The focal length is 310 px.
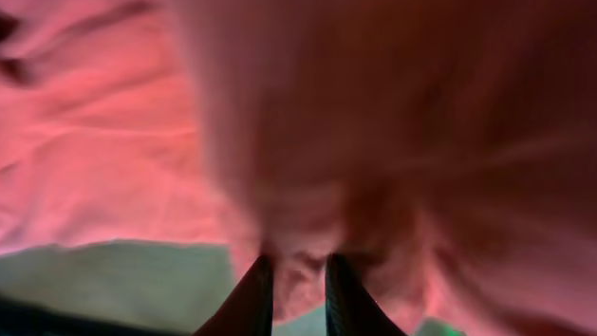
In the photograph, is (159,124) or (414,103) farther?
(159,124)

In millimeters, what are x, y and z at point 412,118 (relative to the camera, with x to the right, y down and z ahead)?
(35, -15, 95)

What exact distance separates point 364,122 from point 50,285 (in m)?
0.334

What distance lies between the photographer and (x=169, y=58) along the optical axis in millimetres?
101

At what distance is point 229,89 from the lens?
104mm

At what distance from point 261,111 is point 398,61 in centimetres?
4.7

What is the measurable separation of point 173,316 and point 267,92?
0.765ft

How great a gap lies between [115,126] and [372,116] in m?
0.105

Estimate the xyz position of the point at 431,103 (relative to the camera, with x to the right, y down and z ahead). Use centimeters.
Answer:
(4.0, -1.9, 9.1)

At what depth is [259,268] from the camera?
3.22 inches

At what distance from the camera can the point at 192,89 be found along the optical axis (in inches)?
4.24

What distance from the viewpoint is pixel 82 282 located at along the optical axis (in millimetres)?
261

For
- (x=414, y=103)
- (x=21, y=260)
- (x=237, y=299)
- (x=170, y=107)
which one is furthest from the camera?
(x=21, y=260)

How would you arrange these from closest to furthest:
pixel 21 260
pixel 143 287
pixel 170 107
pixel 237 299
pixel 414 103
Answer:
pixel 237 299 < pixel 414 103 < pixel 170 107 < pixel 143 287 < pixel 21 260

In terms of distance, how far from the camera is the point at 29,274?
0.921 feet

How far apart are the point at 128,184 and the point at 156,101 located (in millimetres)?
58

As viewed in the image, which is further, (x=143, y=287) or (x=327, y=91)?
(x=143, y=287)

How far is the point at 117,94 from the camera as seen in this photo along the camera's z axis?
0.115 meters

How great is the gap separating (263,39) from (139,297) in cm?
24.5

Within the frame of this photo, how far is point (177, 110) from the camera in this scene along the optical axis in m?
0.116

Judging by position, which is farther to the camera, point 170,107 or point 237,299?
point 170,107

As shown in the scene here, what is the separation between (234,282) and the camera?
196 millimetres

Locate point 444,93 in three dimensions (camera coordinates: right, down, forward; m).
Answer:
(0.042, -0.022, 0.089)
